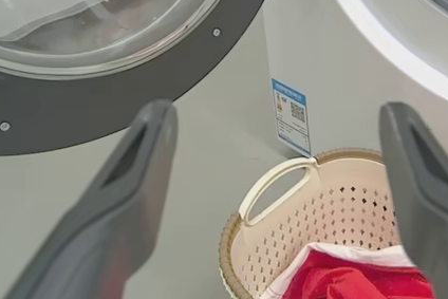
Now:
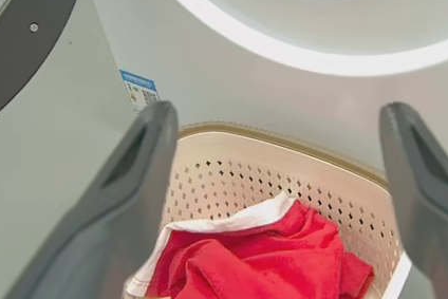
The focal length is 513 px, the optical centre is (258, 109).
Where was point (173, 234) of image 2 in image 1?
[312, 253]
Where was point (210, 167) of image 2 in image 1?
[354, 193]
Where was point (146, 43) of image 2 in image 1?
[307, 60]
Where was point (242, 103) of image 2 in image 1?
hidden
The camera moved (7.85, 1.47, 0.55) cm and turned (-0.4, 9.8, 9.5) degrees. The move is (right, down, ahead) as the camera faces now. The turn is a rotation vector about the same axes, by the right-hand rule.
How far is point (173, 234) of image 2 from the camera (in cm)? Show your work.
Match in image 1: (312, 253)
Lens distortion: small
Corrected for the turn = (312, 253) rotated by (0.4, -9.8, -9.5) degrees = (247, 245)
Parallax in x = 247 − 173 = 74 px
Pixels from centre = 247 − 258 = -11 px
Depth = (focal length × move right − pixels from centre × move ahead) / parallax = (513 × 7.85 − (-11) × 0.55) / 74 = (4027.05 − (-6.05)) / 74 = 4033.1 / 74 = 54.5 cm
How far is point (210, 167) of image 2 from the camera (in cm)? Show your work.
Match in image 1: (354, 193)
Lens distortion: small
Corrected for the turn = (354, 193) rotated by (0.4, -9.8, -9.5) degrees = (277, 178)
Parallax in x = 277 − 210 = 67 px
Pixels from centre = 277 − 258 = 19 px
Depth = (focal length × move right − pixels from centre × move ahead) / parallax = (513 × 7.85 − 19 × 0.55) / 67 = (4027.05 − 10.45) / 67 = 4016.6 / 67 = 59.9 cm
